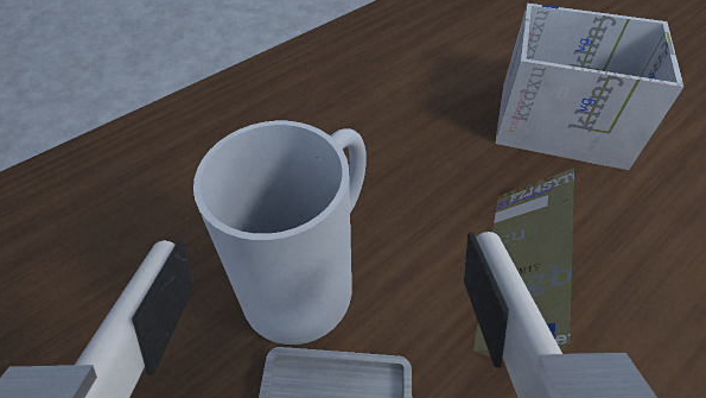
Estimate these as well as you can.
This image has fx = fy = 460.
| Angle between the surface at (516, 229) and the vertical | 40° |
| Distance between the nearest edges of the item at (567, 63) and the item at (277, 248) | 0.126 metres |
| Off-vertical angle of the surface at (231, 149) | 0° |
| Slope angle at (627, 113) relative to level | 90° |
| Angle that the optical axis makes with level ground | 53° |
